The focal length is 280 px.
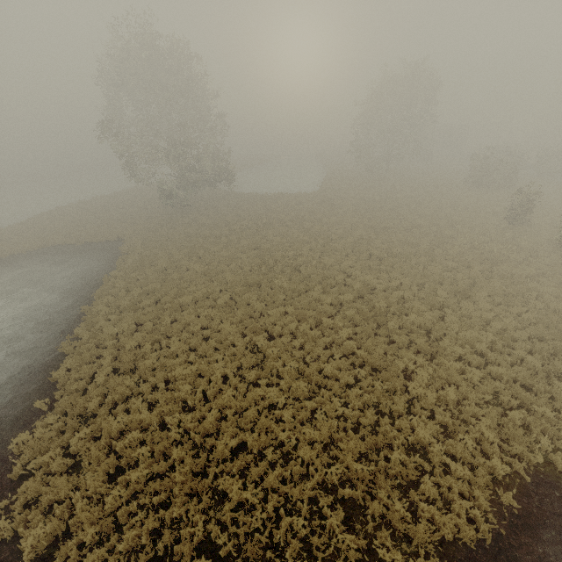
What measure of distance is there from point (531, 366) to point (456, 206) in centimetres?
2213

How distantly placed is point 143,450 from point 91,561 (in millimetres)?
2649

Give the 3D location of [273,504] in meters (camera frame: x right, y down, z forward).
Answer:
(-0.21, 6.37, 8.01)

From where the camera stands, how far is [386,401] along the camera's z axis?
1012cm

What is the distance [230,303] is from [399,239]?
15154mm

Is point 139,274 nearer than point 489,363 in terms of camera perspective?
No

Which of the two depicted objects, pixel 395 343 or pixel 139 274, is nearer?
pixel 395 343

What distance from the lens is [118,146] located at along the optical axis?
29750 millimetres

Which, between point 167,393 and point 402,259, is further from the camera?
point 402,259

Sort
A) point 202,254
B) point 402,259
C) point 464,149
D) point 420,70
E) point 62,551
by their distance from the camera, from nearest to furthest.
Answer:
1. point 62,551
2. point 402,259
3. point 202,254
4. point 420,70
5. point 464,149

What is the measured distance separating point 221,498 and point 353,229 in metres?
22.0

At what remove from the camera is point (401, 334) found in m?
13.6

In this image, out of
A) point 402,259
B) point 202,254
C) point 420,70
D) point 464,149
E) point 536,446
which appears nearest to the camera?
point 536,446

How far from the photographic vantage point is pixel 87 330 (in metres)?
15.7

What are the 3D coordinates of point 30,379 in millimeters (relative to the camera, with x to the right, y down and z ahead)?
(-11633, 4584, 13039)

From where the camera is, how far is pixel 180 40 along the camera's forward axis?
27.0 m

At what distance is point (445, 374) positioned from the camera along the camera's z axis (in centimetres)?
1134

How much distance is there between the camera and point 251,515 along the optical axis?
7.97 meters

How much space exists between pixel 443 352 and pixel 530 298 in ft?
24.9

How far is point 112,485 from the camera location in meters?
8.80

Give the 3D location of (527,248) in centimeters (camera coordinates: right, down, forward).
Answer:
(1815, -243, 2070)
